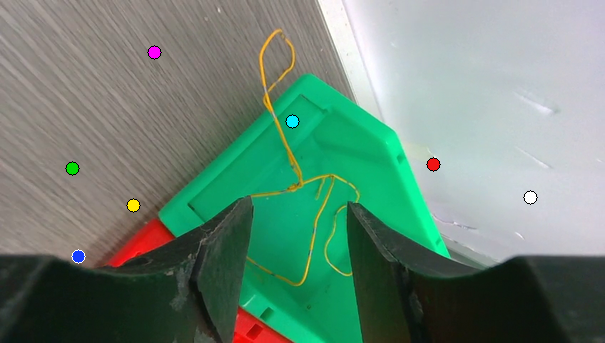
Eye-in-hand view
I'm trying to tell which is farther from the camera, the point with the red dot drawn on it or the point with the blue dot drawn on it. The point with the red dot drawn on it
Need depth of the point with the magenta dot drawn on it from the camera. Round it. 7 in
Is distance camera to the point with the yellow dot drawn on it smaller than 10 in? Yes
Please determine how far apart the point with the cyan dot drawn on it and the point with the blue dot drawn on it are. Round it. 6 in
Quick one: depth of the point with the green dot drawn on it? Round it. 6 in
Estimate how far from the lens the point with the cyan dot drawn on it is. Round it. 7 in
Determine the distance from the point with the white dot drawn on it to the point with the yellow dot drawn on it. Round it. 11 in
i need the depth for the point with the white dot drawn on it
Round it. 9 in
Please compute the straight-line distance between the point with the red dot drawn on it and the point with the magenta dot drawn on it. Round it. 10 in
